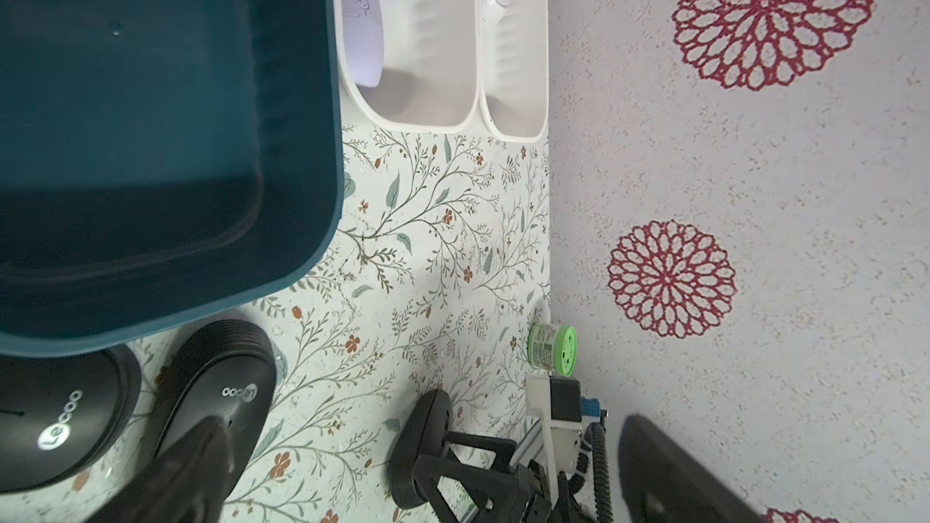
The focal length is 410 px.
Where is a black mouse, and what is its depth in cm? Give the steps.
Position in the image: (219, 379)
Endpoints: (162, 380), (265, 418)
Size in the image = sqrt((265 - 162)^2 + (418 - 380)^2) = 110 px
True size ≈ 5.9 cm
Distance = focal length * true size / size in the image = 410 * 5.9 / 110 = 22.0 cm
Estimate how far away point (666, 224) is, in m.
0.645
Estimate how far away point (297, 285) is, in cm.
28.8
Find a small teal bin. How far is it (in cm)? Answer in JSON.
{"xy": [108, 171], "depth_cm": 19.5}
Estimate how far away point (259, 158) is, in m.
0.254
